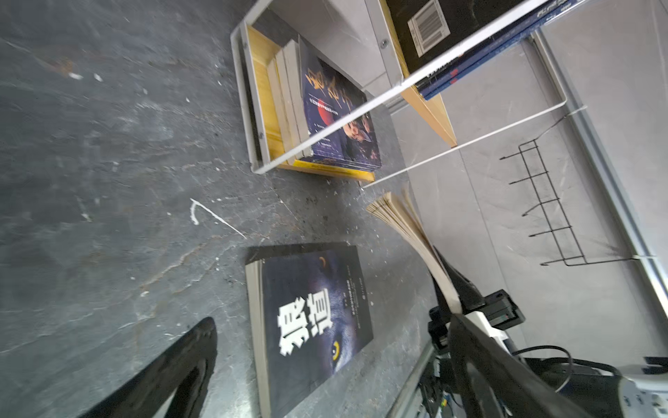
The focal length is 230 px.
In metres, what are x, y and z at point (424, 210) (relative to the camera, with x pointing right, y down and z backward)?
(0.345, 0.038, -0.883)

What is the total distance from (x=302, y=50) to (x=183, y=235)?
0.819 ft

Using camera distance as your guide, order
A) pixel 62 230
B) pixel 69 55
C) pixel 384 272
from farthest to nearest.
pixel 384 272 → pixel 69 55 → pixel 62 230

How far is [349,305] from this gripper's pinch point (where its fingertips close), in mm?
276

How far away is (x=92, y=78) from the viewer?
0.645ft

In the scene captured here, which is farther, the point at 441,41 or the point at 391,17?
the point at 391,17

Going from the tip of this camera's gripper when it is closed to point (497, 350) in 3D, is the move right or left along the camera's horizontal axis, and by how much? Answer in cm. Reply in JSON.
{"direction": "right", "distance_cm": 5.3}

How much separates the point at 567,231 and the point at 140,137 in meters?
0.941

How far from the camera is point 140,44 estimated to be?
9.23 inches

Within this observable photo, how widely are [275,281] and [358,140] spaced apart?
24.4 cm

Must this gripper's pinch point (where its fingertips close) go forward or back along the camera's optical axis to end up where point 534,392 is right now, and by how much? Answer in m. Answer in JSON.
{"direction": "back", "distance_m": 0.040}

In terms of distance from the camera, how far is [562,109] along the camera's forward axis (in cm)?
65.2

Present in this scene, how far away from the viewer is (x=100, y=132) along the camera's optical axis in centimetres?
19.0

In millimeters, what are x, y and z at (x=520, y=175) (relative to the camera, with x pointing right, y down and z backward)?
(571, -71, -710)

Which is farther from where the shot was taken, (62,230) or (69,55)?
(69,55)

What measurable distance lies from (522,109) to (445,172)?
27.3 cm

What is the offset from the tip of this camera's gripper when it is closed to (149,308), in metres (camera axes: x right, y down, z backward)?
(-0.144, 0.029, -0.088)

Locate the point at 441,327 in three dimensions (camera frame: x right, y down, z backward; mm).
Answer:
(128, 141, -276)

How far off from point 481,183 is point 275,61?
0.745 meters

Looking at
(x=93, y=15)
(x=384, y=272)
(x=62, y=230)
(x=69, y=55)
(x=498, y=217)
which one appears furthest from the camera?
(x=498, y=217)

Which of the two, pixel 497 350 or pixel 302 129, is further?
pixel 302 129

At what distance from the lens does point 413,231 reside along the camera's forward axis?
24.9 centimetres

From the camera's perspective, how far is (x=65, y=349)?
0.480 ft

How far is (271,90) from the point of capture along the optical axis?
1.035ft

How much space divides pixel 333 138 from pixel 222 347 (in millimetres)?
258

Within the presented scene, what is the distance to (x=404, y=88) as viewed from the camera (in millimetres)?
197

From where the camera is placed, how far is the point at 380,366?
393 mm
